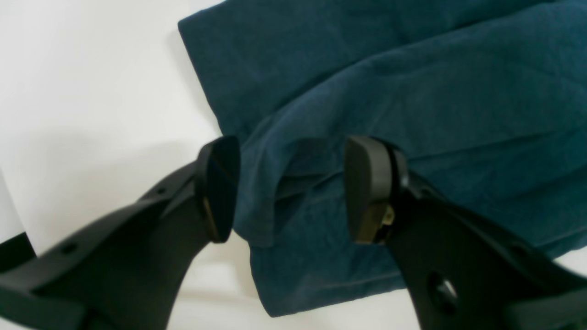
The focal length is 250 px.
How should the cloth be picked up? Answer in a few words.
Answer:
Pinch a raised fold gently.
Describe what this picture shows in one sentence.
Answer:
A dark teal piece of fabric lies loosely folded and wrinkled on a white surface, with the two dark fingers of a gripper in front of it.
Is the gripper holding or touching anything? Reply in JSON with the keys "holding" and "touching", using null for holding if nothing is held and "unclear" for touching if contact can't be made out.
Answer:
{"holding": null, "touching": "unclear"}
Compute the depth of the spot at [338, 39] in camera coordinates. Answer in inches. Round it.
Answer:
5 inches.
